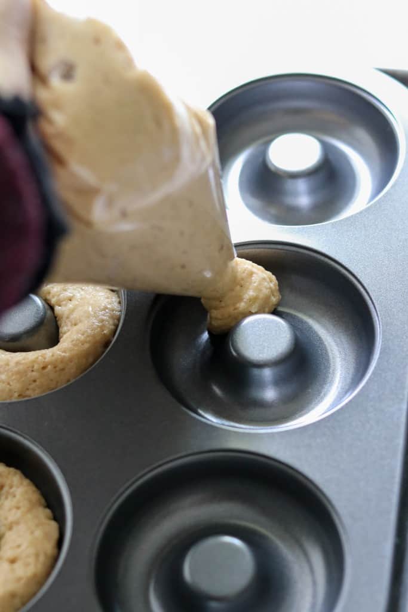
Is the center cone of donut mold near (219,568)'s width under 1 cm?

no

